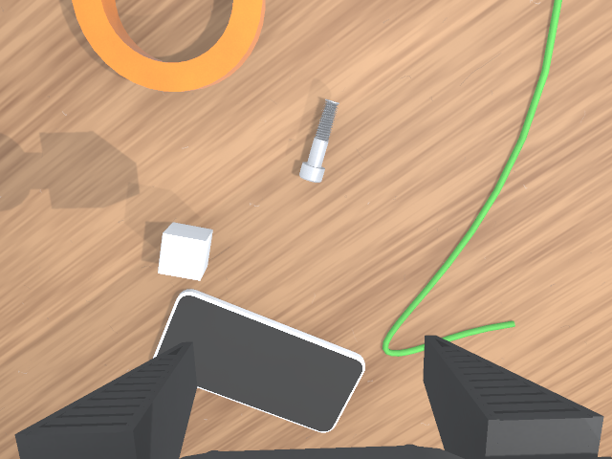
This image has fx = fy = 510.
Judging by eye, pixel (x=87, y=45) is 32.2 cm from the camera.
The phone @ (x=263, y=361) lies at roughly 37.6 cm from the camera.
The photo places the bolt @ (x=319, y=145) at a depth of 32.7 cm.
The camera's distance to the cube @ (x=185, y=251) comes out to 33.1 cm.
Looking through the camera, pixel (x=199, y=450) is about 40.8 cm away.
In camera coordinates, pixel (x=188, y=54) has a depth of 32.4 cm.
